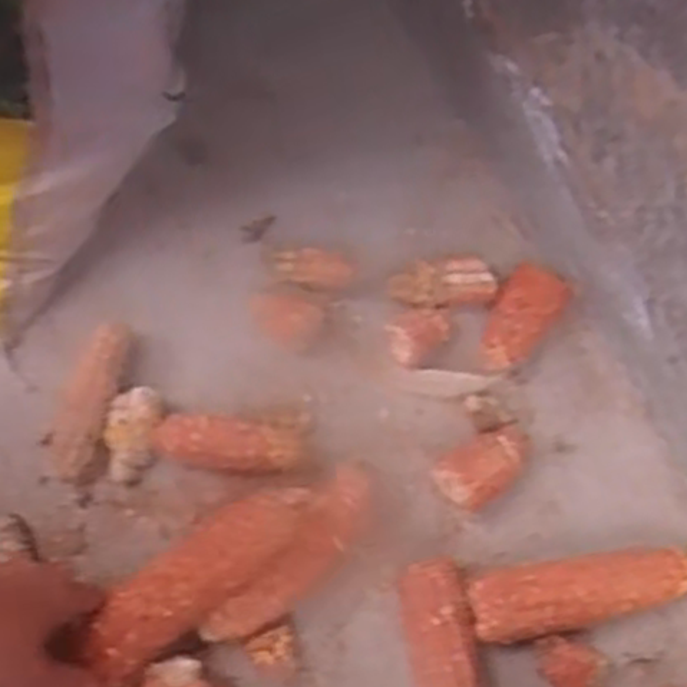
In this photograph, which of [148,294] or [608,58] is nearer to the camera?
[608,58]

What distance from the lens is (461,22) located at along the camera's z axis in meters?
0.624

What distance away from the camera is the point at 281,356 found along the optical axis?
0.628 meters

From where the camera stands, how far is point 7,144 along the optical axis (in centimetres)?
57.4

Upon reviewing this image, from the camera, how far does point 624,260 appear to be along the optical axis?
57.1 centimetres

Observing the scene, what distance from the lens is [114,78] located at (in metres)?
0.547

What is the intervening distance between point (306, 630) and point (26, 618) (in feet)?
0.510

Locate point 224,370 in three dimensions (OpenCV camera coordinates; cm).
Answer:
(-7.0, 1.7, 62.9)

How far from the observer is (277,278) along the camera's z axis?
0.639 metres

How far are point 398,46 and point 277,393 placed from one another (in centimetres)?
24.4

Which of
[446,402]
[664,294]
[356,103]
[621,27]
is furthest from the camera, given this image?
[356,103]

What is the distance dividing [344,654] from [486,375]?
7.10 inches

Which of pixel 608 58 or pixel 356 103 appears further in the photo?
pixel 356 103

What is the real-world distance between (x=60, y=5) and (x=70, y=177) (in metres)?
0.129

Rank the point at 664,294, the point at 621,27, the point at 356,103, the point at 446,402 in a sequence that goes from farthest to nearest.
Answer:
1. the point at 356,103
2. the point at 446,402
3. the point at 664,294
4. the point at 621,27

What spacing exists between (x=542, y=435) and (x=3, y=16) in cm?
36.1

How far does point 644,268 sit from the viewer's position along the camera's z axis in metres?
0.558

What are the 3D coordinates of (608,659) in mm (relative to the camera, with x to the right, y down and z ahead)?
(147, 174, 567)

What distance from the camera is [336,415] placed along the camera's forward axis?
0.619m

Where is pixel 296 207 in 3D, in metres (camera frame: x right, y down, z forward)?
(-0.029, -0.084, 0.661)

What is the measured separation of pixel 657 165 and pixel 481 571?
23.8 centimetres

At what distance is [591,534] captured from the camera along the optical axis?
602 mm

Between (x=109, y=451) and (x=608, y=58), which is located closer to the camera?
(x=608, y=58)
